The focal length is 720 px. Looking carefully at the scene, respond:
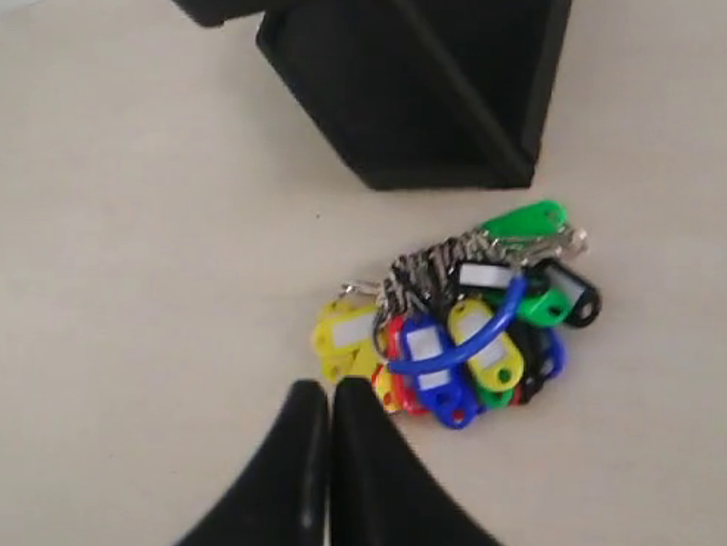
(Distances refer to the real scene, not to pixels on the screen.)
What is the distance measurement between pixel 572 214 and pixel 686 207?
0.053 metres

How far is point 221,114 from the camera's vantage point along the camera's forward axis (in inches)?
23.39

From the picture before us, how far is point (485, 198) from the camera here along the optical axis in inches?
16.23

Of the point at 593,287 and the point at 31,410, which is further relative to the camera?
the point at 31,410

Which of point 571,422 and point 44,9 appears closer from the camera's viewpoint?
point 571,422

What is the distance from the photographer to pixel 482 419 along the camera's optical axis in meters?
0.355

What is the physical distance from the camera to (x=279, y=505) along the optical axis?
0.261 ft

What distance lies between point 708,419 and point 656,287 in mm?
64

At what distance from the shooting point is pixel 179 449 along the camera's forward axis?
450mm

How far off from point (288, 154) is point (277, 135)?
26 mm

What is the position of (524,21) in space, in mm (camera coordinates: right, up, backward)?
(99, 155, -447)

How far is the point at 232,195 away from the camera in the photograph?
536 millimetres

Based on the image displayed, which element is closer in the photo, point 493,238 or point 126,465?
point 493,238

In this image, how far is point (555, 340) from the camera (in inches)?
13.52

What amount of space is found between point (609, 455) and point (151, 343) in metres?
0.318

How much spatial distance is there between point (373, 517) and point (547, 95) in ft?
1.262

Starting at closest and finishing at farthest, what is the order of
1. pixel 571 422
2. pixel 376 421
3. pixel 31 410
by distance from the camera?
pixel 376 421 < pixel 571 422 < pixel 31 410

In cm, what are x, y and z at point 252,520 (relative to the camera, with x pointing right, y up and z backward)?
(-1.2, -2.6, -7.7)

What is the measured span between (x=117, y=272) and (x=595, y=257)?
1.213 feet

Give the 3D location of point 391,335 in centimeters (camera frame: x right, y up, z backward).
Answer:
(1.4, -3.2, -37.0)

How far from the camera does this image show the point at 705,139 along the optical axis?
0.364 m

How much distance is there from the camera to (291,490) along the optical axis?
83 millimetres

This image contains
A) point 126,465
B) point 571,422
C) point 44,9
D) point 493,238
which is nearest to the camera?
point 571,422
